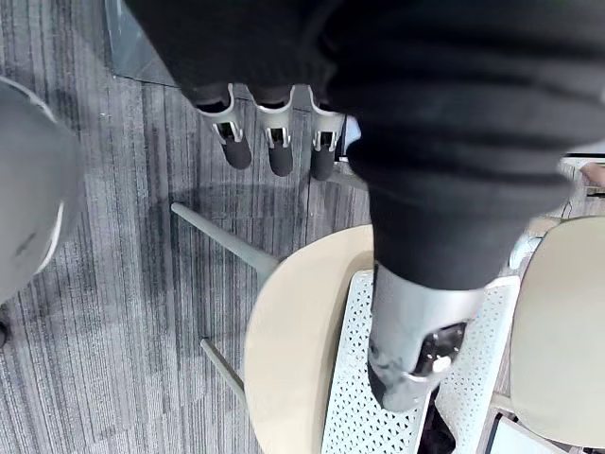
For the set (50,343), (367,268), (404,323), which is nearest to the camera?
(404,323)

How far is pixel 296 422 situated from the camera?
1.212 feet

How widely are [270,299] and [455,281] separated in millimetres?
260

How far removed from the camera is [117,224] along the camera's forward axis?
1.873 ft

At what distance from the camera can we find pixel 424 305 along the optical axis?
6.5 centimetres

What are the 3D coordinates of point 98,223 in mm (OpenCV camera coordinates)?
(-403, -24, 552)

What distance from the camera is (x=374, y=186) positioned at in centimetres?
6.1

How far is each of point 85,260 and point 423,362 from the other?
66.4 centimetres

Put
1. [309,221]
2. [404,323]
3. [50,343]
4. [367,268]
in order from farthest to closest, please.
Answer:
[309,221] → [50,343] → [367,268] → [404,323]

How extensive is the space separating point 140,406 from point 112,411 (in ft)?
0.18

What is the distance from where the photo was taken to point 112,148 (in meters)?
0.54

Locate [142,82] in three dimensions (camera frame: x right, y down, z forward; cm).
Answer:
(-31.4, -29.1, 54.1)

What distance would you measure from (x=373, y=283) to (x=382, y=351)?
0.72 inches

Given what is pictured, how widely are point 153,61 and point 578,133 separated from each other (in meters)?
0.55

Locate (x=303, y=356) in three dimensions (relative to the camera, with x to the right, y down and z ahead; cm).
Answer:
(-0.5, 14.8, 35.2)

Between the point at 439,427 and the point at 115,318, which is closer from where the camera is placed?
the point at 439,427

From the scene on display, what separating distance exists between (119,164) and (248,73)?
0.60m

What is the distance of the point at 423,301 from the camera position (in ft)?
0.21

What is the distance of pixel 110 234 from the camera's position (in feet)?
1.86

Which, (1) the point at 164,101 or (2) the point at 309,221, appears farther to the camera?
(2) the point at 309,221

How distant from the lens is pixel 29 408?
545 mm

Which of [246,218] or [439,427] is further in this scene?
[246,218]

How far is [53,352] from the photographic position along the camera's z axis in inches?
21.70
